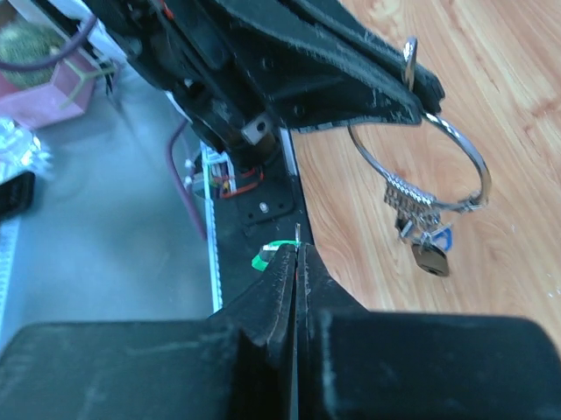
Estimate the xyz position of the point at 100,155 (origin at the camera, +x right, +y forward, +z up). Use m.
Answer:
(-0.292, 0.621, 0.089)

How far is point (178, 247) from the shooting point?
49.1cm

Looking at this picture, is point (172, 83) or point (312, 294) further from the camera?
point (172, 83)

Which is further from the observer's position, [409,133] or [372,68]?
[409,133]

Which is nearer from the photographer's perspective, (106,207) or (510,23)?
(510,23)

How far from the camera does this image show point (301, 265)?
4.59 inches

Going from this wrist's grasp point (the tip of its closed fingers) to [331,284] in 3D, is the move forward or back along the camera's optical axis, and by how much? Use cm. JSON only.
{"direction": "back", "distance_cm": 5.0}

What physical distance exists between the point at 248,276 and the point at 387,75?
324mm

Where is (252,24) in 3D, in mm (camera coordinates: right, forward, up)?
(-12, 156, 78)

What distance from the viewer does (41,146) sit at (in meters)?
0.683

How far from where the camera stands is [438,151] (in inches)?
16.43

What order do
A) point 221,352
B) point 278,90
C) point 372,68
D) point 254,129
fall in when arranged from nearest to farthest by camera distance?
point 221,352 → point 372,68 → point 278,90 → point 254,129

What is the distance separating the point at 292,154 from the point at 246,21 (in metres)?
0.331

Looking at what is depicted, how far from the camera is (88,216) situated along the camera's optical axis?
573 millimetres

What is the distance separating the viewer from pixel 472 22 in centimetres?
46.8

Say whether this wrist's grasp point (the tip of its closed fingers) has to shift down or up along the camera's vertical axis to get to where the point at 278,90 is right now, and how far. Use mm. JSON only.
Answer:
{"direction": "up", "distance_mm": 77}

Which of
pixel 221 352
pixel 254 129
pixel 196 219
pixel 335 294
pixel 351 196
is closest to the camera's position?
pixel 221 352

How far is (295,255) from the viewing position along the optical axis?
12.9 centimetres

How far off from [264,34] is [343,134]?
1.072 feet

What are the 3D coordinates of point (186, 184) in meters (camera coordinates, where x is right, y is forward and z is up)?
(-0.128, 0.519, 0.035)

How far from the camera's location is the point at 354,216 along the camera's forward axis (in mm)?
424

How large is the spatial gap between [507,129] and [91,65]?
2.144ft

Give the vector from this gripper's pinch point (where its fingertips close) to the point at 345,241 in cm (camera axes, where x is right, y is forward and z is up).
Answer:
(7.2, 26.6, -1.8)

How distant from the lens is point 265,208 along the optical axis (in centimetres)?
45.7

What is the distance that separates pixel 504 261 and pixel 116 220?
495 mm

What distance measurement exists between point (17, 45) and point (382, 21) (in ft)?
1.877

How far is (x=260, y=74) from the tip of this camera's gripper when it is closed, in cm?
9.1
